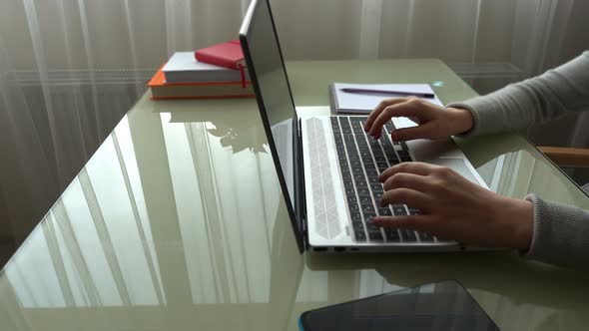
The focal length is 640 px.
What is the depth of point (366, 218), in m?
1.33
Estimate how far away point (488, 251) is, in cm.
130.0
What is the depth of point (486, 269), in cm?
126.2
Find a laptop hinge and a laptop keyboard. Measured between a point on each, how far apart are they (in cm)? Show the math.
Laptop hinge: at (301, 183), depth ~ 146.7 cm
Laptop keyboard: at (366, 181), depth ~ 147.1 cm
Difference across the image ~ 15.0 cm
Depth difference = 147.1 - 146.7 = 0.4 cm
Distance = sqrt(difference across the image**2 + depth difference**2) = sqrt(15.0**2 + 0.4**2) = 15.0 cm
